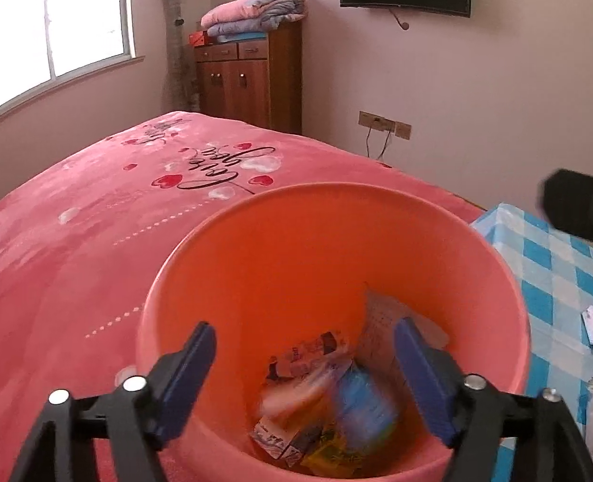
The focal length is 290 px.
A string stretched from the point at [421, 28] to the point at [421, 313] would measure 1.536 metres.
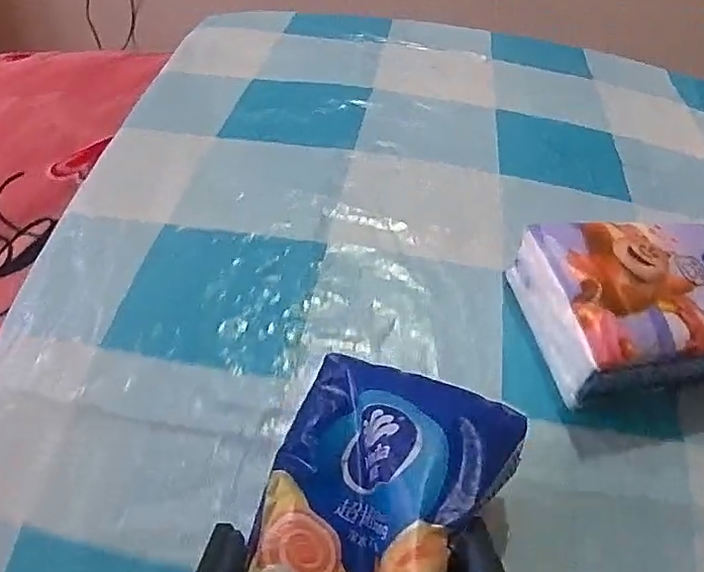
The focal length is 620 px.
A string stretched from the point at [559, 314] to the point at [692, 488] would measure 0.061 metres.
